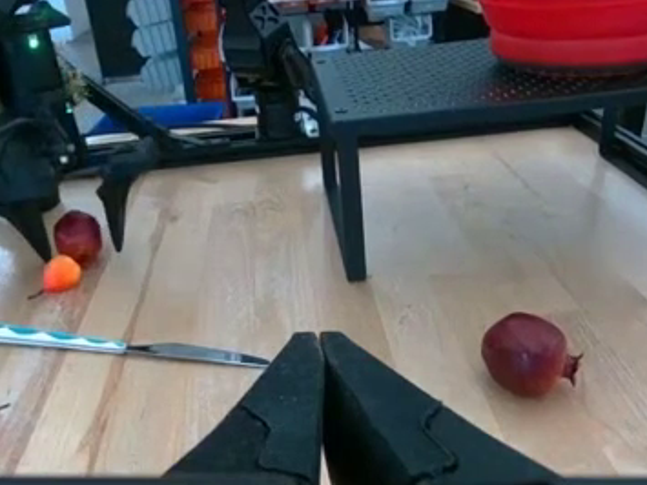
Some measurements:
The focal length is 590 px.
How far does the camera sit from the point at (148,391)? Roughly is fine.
38 centimeters.
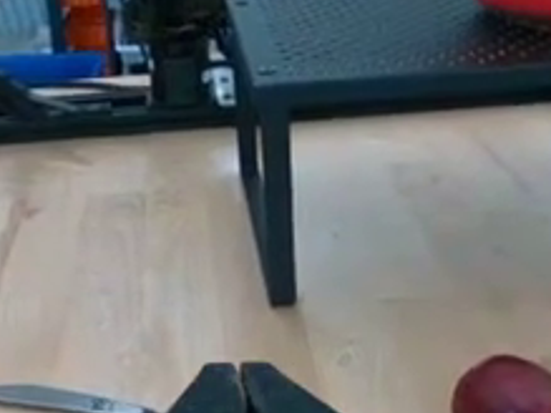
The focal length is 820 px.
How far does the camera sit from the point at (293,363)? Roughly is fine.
43 centimeters.
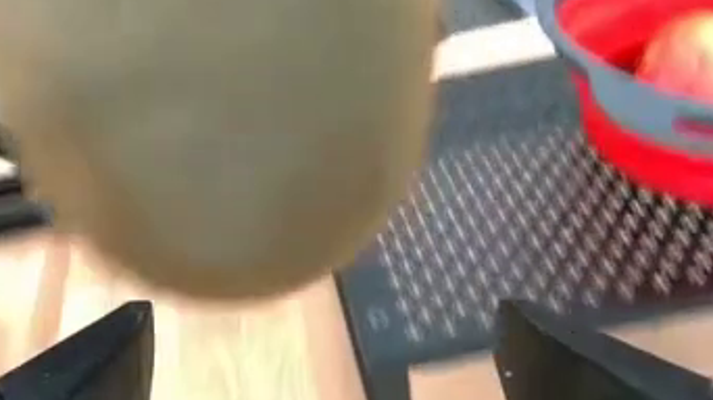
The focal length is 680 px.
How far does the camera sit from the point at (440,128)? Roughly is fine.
42 centimeters.
